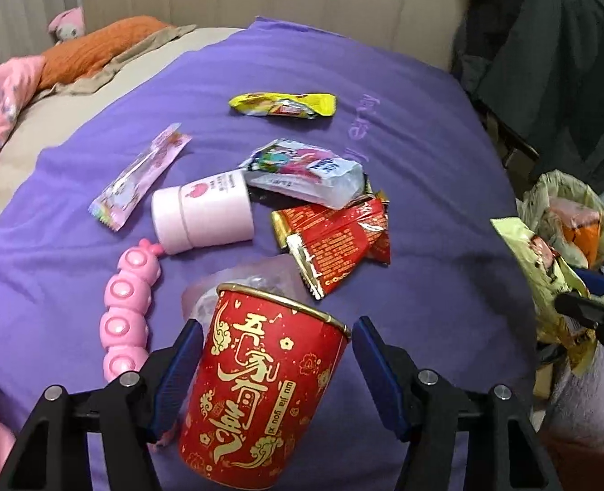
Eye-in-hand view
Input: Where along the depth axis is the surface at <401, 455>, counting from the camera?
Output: 120 mm
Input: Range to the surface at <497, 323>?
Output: 177 mm
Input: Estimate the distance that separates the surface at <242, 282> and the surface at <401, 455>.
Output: 147 mm
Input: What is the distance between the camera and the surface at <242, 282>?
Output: 169 mm
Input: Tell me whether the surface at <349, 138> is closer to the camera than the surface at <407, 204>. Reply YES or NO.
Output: NO
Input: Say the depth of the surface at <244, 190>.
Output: 178 mm
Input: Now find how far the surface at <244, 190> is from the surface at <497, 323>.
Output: 219 mm
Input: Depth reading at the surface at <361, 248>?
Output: 177 mm
